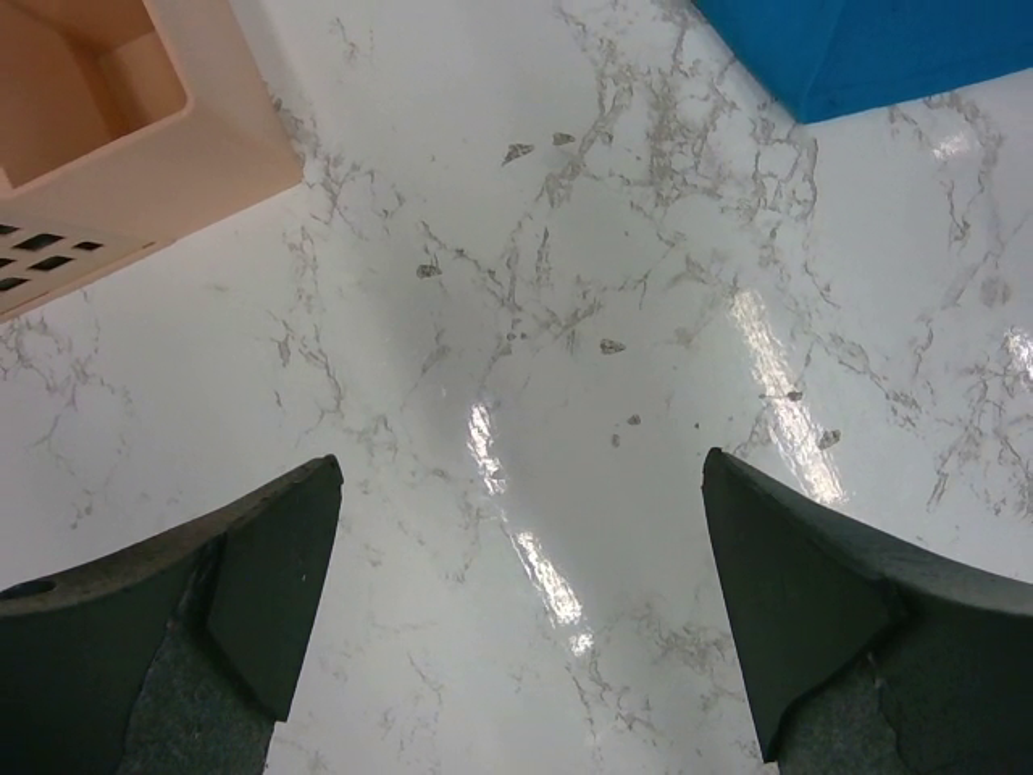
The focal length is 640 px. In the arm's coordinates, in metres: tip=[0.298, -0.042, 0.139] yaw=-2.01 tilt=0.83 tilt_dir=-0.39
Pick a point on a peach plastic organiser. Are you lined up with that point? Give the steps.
Peach plastic organiser: pixel (141, 133)
Going straight down, the gripper lands at: (538, 416)
Offset right in the image ≈ -0.113 m
Offset up in the image ≈ 0.093 m
Image right, in the arm's axes = (cos(yaw), sin(yaw)) = (cos(-2.01), sin(-2.01)) = (-0.425, -0.905)
Image up, in the arm's axes = (-sin(yaw), cos(yaw)) = (0.905, -0.425)
Move = offset right × image right + offset up × image up = -0.113 × (-0.425, -0.905) + 0.093 × (0.905, -0.425) = (0.132, 0.063) m
Goal = tip + move = (0.298, -0.042) + (0.132, 0.063) = (0.430, 0.021) m
Length of the move = √(0.132² + 0.063²) = 0.146 m
Lined up (within 0.02 m)? 0.146 ≥ 0.02, so no
